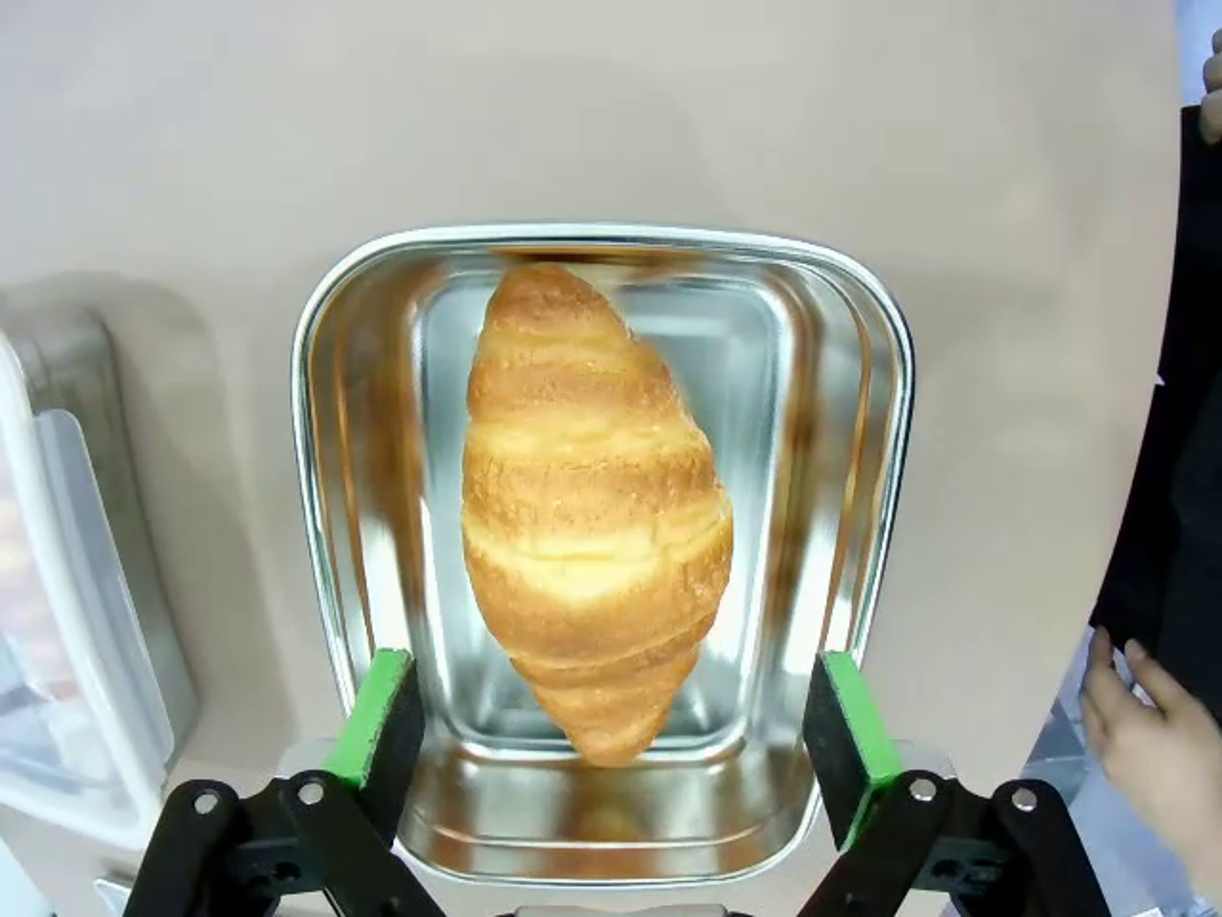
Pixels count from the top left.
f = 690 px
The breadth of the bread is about 0.063 m.
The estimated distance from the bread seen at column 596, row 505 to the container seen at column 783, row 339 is 0.070 m.
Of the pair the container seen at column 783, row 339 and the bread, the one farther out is the container.
